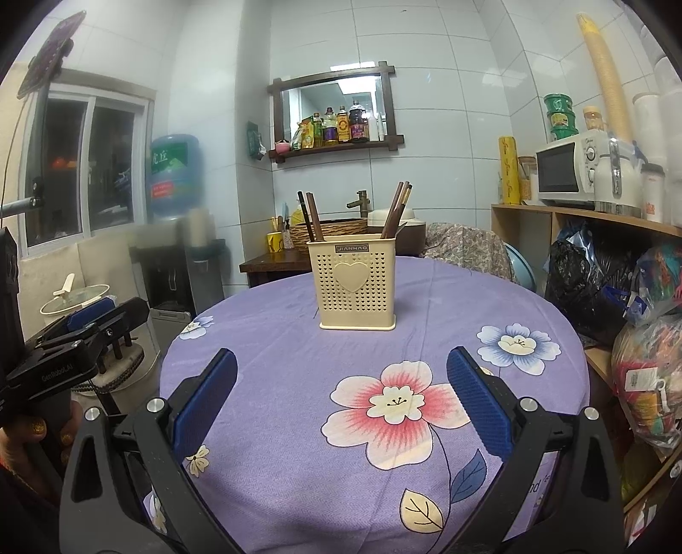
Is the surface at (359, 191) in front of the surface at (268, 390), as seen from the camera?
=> no
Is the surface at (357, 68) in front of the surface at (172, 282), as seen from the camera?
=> no
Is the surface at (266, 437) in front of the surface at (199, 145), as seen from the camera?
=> yes
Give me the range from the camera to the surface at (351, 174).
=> Estimated at 139.4 centimetres.
